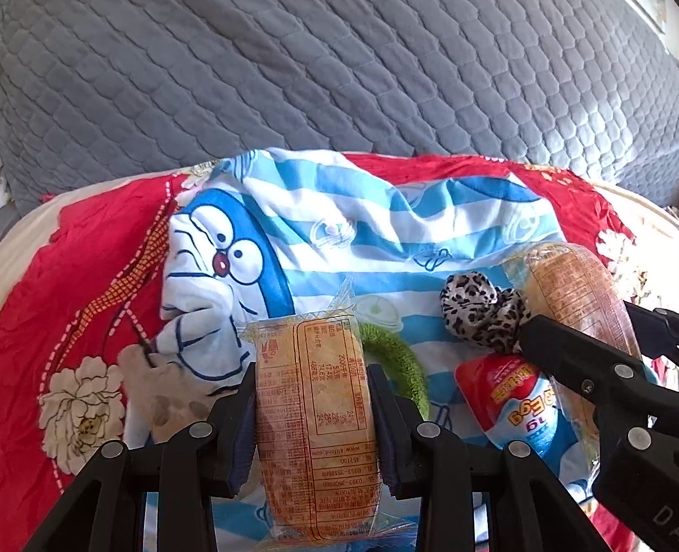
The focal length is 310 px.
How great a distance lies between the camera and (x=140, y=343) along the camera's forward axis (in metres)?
0.191

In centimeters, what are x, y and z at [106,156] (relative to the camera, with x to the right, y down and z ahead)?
(-41.0, -22.2, 40.0)

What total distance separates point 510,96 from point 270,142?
0.404 m

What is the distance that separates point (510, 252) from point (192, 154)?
46.8 centimetres

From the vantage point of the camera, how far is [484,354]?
185 mm

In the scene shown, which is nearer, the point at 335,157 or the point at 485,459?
the point at 485,459

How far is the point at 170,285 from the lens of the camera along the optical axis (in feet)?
0.555

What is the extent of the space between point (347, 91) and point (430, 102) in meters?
0.127

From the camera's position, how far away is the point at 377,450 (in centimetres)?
8.6

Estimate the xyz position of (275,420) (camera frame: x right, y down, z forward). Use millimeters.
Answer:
(-21, 48, 92)

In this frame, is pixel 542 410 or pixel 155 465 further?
pixel 542 410

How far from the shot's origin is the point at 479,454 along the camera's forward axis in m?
0.070

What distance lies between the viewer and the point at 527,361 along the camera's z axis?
0.145 metres

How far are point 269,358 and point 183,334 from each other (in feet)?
0.261

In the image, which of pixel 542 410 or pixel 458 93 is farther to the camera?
pixel 458 93

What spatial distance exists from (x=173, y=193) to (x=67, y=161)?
13.11 inches

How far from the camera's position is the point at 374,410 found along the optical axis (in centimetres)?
9.1

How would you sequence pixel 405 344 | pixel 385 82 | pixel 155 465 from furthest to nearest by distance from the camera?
1. pixel 385 82
2. pixel 405 344
3. pixel 155 465

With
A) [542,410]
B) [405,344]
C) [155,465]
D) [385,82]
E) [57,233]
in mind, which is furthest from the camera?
[385,82]

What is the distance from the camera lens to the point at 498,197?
0.206 meters

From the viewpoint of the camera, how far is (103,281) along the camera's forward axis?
0.748 feet

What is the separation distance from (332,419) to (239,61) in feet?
1.485

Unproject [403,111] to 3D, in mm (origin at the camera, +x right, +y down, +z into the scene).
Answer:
(101, -247, 409)
